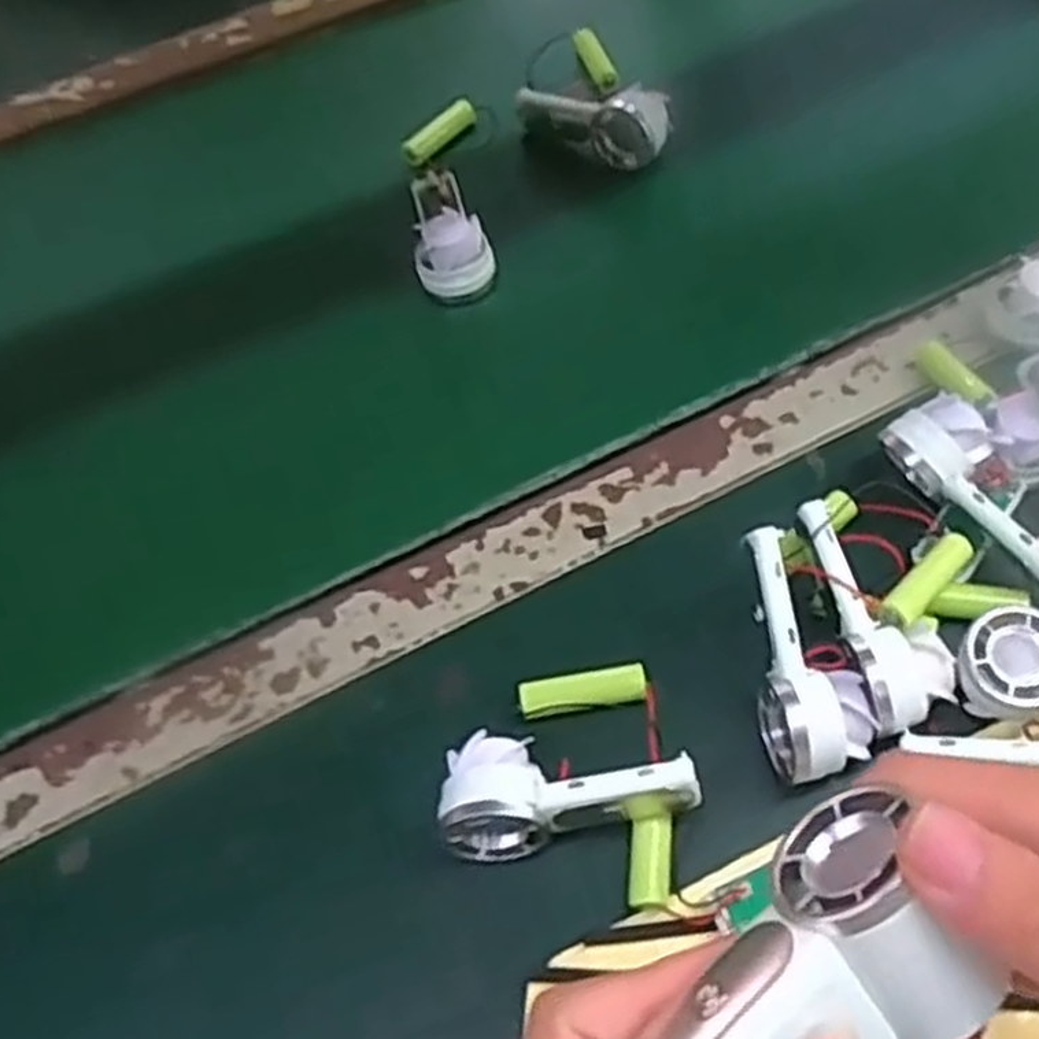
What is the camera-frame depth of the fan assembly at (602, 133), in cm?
61.3
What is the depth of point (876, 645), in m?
0.40
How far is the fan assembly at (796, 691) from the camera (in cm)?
40.7
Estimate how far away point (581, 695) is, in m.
0.42
